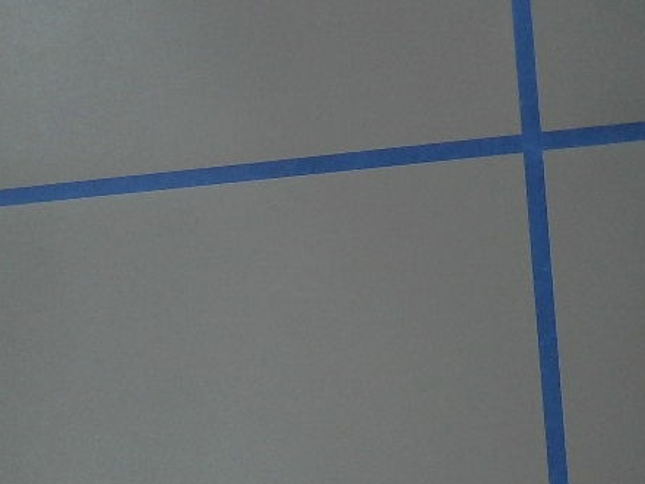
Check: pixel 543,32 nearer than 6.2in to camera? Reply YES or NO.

NO

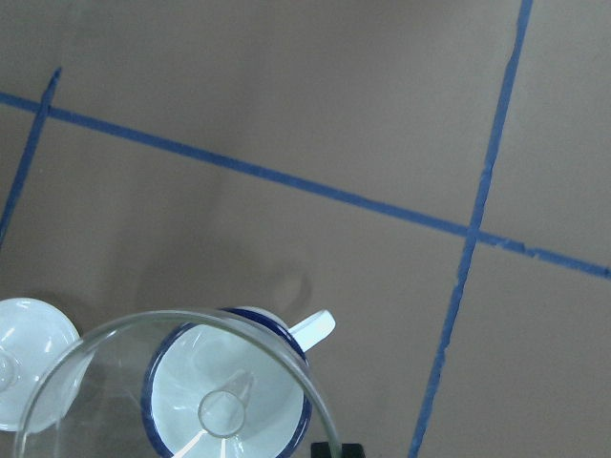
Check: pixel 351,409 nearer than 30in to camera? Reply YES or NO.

YES

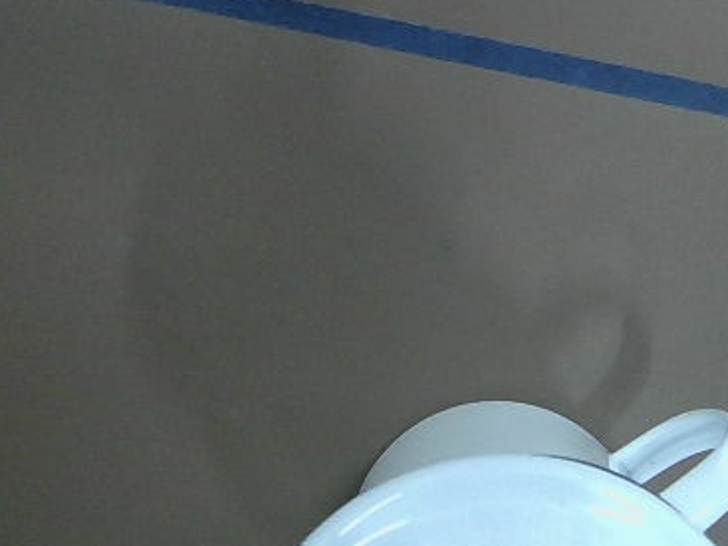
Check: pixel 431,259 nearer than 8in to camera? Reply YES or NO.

NO

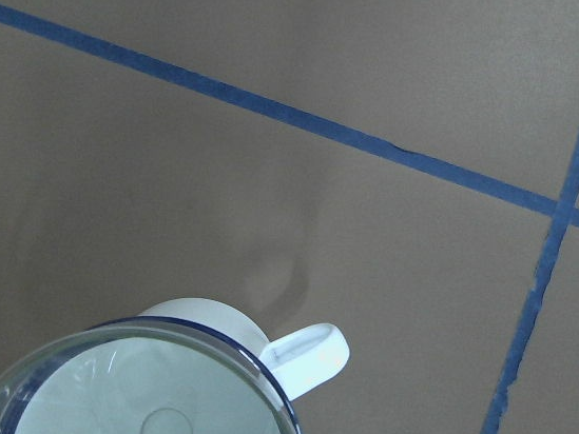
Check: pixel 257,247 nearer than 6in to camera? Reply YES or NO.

NO

